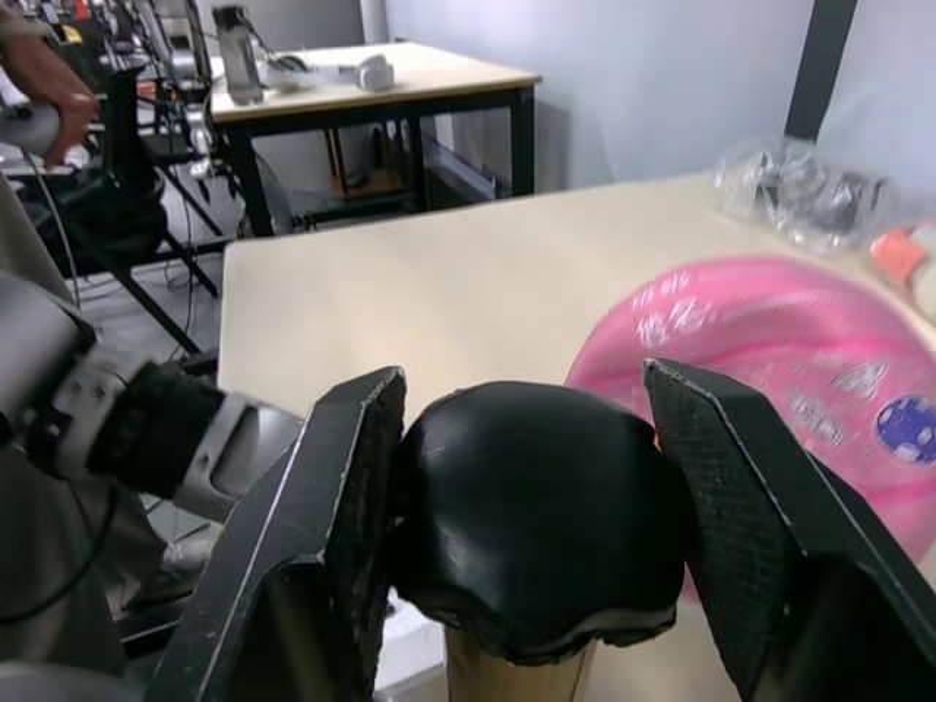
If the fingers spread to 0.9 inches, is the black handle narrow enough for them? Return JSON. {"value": false}
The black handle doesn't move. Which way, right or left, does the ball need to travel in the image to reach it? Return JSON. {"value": "left"}
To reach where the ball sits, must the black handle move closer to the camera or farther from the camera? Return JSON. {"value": "farther"}
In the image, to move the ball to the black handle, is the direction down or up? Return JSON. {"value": "down"}
